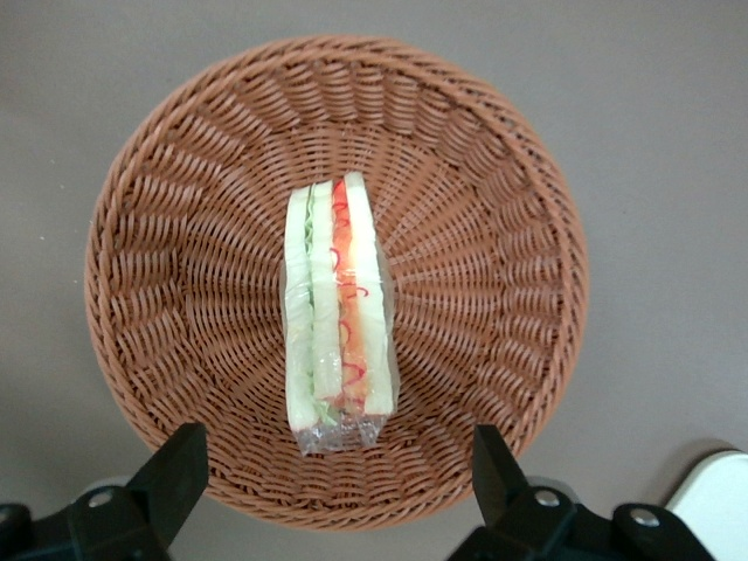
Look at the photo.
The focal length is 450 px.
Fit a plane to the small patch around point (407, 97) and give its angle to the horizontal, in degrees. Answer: 60 degrees.
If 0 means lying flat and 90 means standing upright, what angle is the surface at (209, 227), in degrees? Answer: 4 degrees.
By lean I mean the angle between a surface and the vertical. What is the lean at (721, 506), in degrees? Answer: 89 degrees.
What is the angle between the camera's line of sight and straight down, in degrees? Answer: 7 degrees.
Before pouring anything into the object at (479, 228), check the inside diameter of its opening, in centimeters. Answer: 27.3 centimetres.
